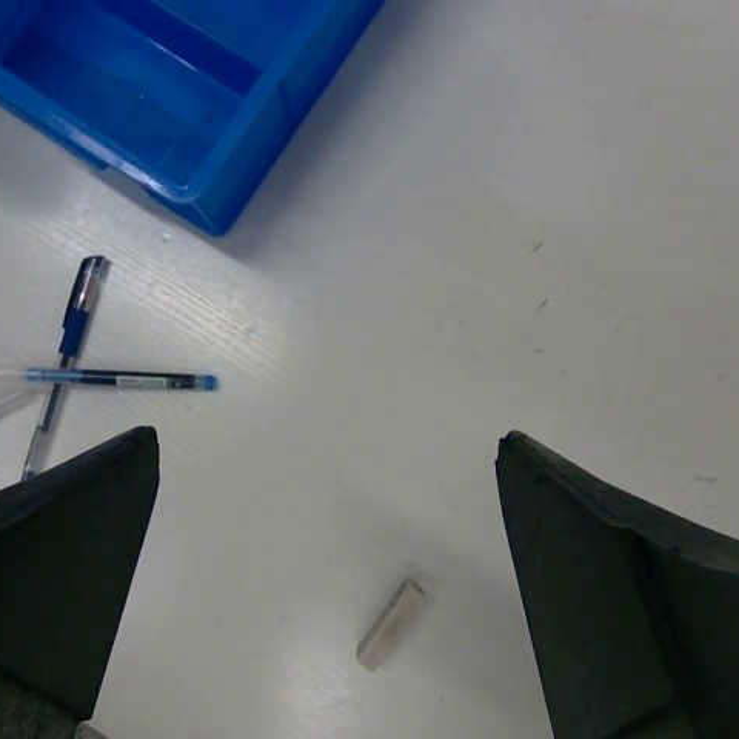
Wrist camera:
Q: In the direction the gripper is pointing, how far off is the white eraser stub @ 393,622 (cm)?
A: Approximately 3 cm.
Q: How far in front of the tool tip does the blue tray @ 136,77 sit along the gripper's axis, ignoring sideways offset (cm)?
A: Approximately 31 cm.
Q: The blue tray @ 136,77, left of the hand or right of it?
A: Left.
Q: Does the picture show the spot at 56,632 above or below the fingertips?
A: Below.
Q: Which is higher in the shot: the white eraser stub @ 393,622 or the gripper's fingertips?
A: The gripper's fingertips.
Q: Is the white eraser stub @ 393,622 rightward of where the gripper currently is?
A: Yep.
